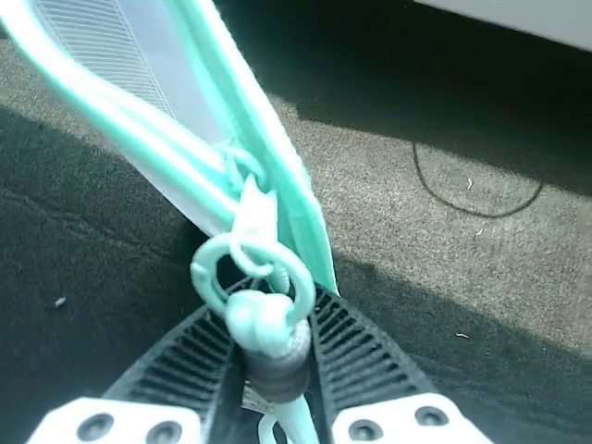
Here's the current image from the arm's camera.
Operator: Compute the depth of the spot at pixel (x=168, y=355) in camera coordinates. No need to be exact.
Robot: approximately 9cm
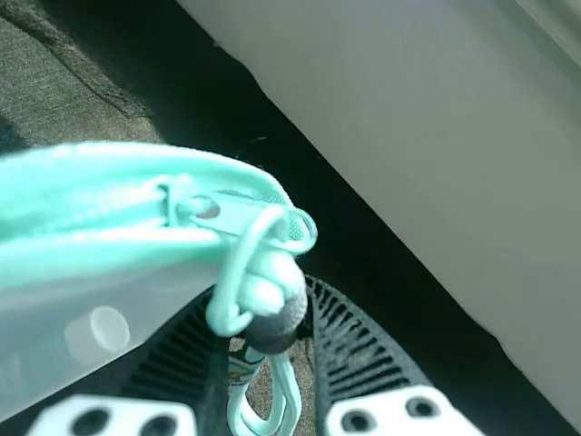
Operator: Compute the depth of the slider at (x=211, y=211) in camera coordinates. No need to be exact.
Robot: approximately 12cm
